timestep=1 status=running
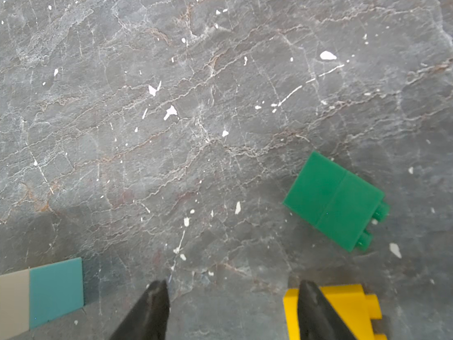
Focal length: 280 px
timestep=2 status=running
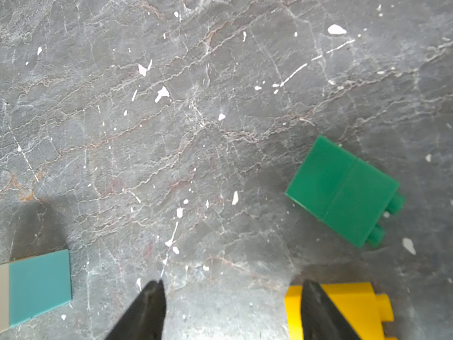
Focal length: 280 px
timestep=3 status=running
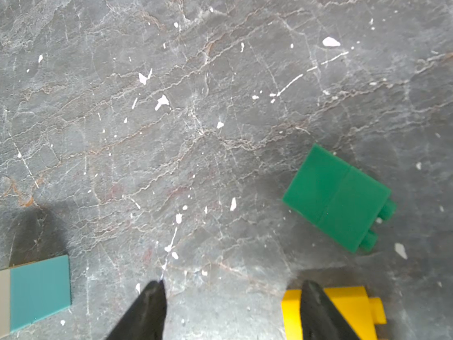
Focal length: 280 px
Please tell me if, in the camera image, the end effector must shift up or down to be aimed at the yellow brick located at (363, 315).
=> down
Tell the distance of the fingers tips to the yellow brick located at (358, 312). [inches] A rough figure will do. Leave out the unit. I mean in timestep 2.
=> 2
